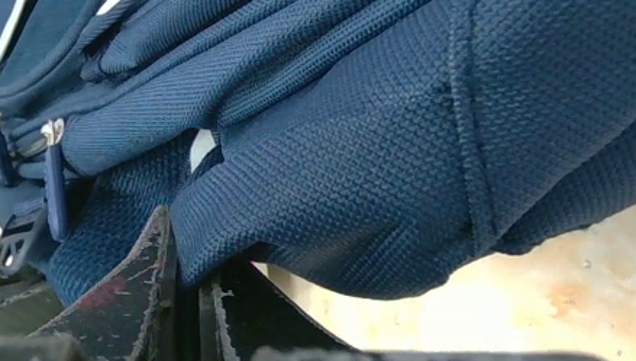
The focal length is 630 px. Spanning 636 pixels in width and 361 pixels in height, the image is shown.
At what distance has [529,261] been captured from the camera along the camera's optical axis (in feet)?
0.849

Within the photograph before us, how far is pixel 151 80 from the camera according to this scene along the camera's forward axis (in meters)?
0.164

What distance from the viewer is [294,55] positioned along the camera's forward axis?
5.32 inches

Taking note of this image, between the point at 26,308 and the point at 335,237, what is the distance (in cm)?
17.8

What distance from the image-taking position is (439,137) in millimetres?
108

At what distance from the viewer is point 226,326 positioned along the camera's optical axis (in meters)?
0.083

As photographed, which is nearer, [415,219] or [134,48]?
[415,219]

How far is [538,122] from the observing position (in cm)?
10.9

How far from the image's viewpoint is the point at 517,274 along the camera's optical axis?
26.2 cm

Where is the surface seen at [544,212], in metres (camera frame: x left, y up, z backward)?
(-0.043, -0.006, -0.132)

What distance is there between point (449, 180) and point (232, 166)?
39mm

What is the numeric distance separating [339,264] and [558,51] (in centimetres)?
5.1

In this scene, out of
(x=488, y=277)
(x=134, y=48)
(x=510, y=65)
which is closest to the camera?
(x=510, y=65)

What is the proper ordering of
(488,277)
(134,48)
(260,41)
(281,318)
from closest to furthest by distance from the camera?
(281,318), (260,41), (134,48), (488,277)

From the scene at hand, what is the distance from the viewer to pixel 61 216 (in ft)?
0.595

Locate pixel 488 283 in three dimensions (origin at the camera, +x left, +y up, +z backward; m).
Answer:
(-0.066, -0.040, -0.268)

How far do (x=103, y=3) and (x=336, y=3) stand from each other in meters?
0.113

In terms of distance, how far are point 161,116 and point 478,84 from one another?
3.16 inches

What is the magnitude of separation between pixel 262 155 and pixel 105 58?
9.8cm

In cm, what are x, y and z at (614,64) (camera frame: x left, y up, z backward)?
(-4.6, 1.9, -10.7)

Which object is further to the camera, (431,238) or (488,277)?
(488,277)

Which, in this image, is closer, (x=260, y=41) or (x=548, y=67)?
(x=548, y=67)

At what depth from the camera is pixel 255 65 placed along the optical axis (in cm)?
13.7
